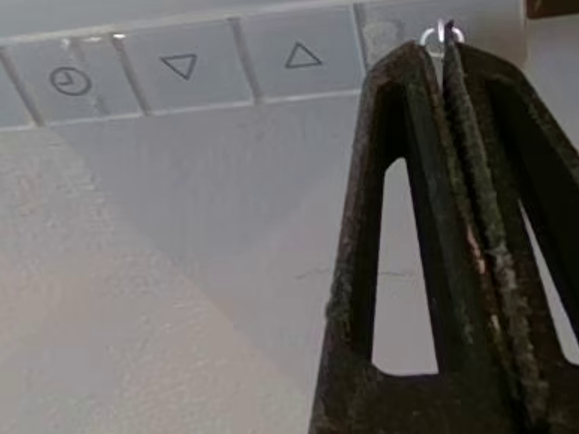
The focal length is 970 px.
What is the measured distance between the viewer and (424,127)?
0.356ft

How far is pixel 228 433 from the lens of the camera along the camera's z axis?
21.4cm

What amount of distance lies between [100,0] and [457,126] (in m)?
0.046

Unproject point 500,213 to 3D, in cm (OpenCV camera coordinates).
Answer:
(2.1, 0.0, 9.6)

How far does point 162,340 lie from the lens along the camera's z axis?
0.642ft

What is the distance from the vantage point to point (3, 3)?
119 millimetres

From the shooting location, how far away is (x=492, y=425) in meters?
0.077

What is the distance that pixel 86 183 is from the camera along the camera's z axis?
16.8 cm

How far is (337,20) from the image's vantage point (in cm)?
11.8

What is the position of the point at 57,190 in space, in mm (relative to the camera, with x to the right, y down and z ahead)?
(-40, -5, 170)

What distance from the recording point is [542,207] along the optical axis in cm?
10.6

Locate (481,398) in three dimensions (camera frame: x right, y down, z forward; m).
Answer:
(0.016, 0.015, 0.079)

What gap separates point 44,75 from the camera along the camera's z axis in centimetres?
12.8
